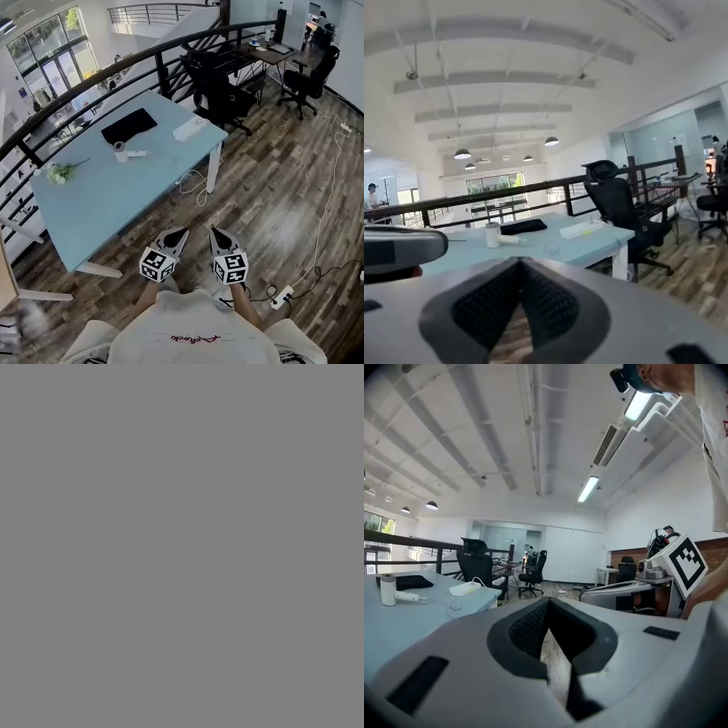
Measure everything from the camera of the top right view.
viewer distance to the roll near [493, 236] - 0.70 meters
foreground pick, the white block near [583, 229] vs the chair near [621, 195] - the white block
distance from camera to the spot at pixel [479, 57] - 2.56 meters
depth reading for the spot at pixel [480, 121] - 4.85 meters
